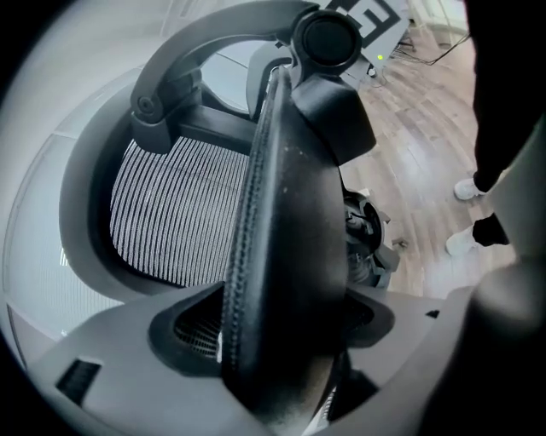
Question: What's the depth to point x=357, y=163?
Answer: around 38.3 inches

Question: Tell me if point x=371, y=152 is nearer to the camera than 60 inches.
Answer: yes

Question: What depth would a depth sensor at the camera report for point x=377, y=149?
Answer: around 32.5 inches

